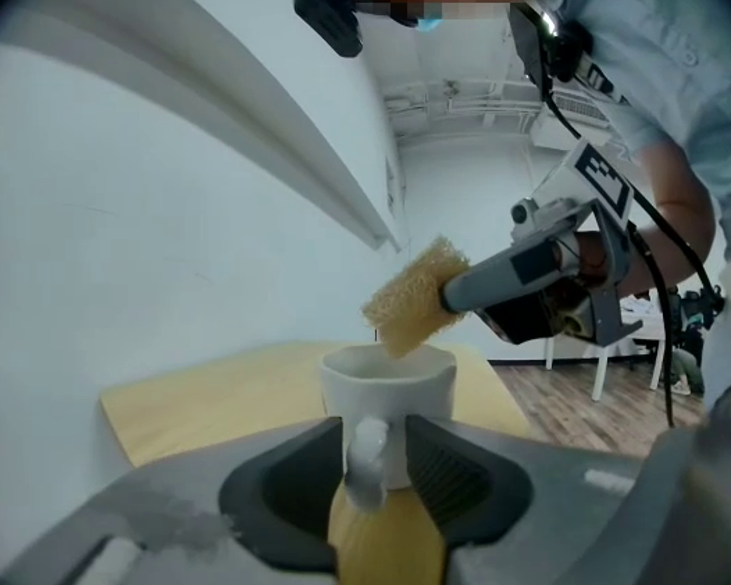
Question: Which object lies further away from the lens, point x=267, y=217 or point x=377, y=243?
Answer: point x=377, y=243

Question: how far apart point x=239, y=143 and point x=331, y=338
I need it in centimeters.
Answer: 87.4 centimetres

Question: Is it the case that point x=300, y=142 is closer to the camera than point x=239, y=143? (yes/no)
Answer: no

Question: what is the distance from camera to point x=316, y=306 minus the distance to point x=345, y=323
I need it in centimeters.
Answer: -29.7 centimetres

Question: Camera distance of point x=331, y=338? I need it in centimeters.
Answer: 102.9 centimetres

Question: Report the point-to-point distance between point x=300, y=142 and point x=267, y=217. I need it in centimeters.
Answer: 31.5 centimetres

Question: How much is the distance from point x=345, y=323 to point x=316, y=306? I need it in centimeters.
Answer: 33.4 centimetres

